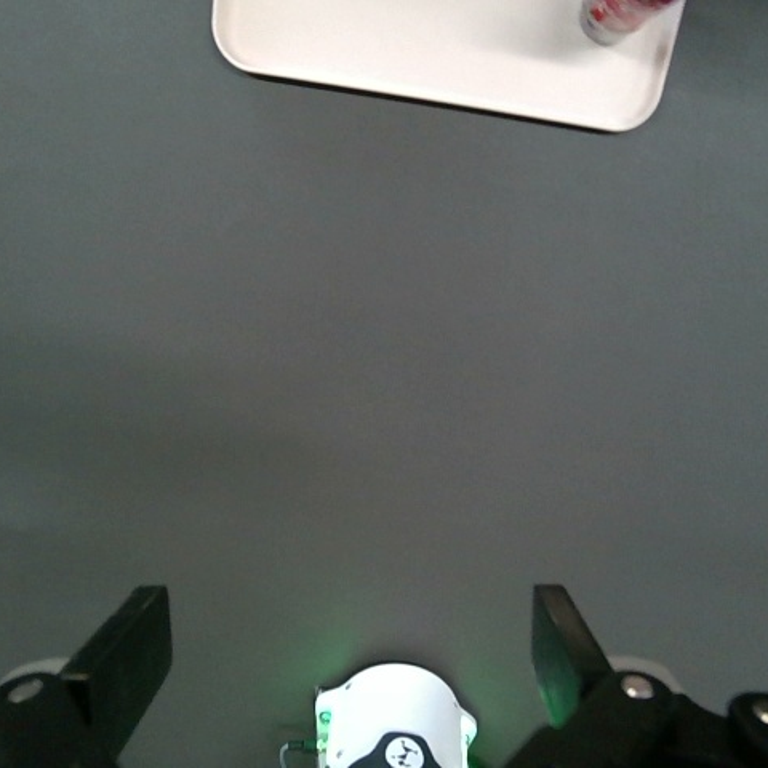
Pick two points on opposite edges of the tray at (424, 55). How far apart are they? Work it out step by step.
Real span ≈ 35.9 cm
Opposite edges: (234, 66), (669, 66)
Span in the image = 669 − 234 = 435 px
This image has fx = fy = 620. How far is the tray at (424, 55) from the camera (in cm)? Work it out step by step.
Depth = focal length × real span / span in the image = 620 × 35.9 / 435 = 51.2 cm
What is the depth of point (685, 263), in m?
0.549
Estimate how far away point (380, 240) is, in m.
0.548
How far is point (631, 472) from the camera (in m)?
0.605
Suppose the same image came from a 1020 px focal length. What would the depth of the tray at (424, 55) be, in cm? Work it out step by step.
Depth = focal length × real span / span in the image = 1020 × 35.9 / 435 = 84.2 cm
